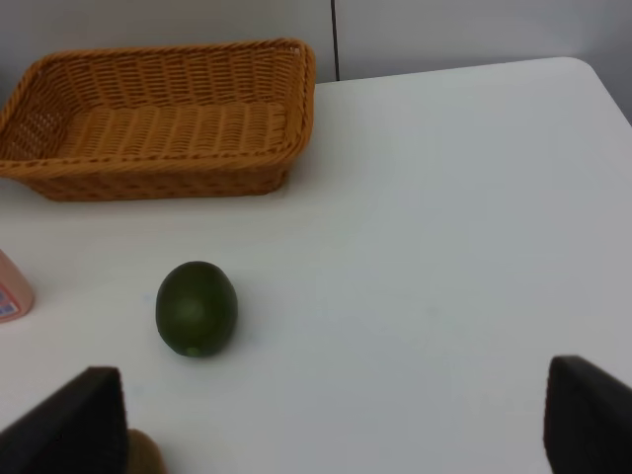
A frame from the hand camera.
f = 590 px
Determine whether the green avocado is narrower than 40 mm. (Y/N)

N

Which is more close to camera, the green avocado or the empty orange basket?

The green avocado

